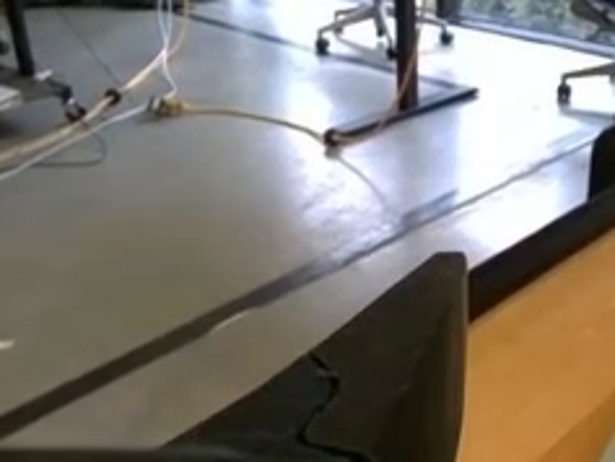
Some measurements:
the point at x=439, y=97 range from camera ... 3.3 m
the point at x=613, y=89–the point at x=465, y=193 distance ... 1.2 m
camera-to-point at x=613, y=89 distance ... 3.3 m
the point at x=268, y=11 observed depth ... 4.5 m
